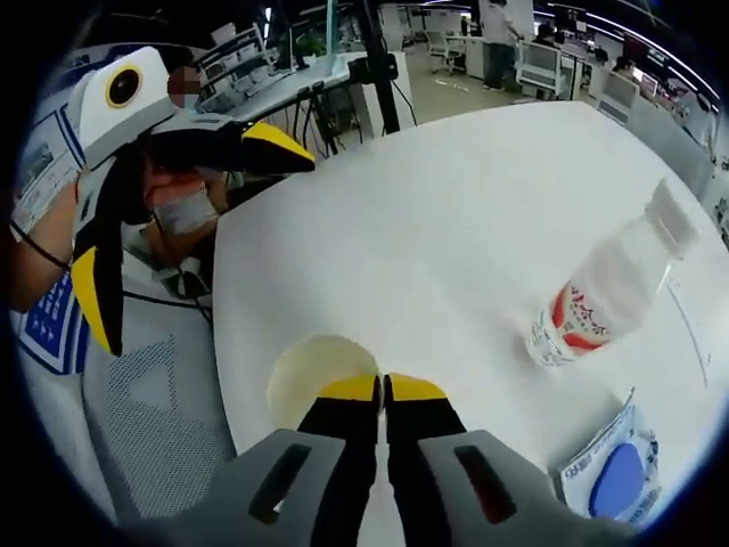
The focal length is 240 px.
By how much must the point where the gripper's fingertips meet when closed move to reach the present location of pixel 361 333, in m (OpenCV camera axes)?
(-0.025, 0.005, 0.085)

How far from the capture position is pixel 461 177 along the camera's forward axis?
0.995 ft

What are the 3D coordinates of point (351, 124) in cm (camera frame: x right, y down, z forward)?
(-24.3, -135.4, 200.6)

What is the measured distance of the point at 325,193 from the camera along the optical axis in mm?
338

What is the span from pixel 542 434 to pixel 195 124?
0.346 metres

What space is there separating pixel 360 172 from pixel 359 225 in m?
0.112

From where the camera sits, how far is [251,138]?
0.106 meters

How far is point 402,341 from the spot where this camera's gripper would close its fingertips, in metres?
0.075

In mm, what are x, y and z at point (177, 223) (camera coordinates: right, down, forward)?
(-693, -148, 610)

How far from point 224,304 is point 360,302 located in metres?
0.183

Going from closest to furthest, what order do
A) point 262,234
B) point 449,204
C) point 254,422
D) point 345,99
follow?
point 254,422 < point 449,204 < point 262,234 < point 345,99

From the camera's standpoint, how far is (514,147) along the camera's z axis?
328 mm

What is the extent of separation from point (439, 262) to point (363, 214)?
0.115 metres

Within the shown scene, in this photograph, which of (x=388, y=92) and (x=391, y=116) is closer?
(x=388, y=92)

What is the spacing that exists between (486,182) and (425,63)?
5201 millimetres

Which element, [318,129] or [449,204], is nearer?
[449,204]

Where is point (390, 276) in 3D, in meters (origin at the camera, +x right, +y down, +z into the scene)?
(0.013, 0.010, 0.240)

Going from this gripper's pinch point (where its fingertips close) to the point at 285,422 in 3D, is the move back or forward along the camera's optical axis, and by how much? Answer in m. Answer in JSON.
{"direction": "back", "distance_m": 0.021}

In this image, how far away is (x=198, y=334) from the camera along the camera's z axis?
0.241 m

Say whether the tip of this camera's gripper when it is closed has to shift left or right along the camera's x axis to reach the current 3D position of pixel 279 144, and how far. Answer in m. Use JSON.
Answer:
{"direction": "left", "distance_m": 0.064}

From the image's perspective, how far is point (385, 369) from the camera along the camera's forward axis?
0.190 meters

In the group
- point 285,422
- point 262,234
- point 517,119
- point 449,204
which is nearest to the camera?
point 285,422

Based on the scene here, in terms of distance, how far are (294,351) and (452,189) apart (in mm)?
265

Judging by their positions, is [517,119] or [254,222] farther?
[517,119]

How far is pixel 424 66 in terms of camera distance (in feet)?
11.238

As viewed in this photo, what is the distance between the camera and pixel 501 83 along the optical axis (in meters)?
2.232

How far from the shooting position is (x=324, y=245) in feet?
0.918
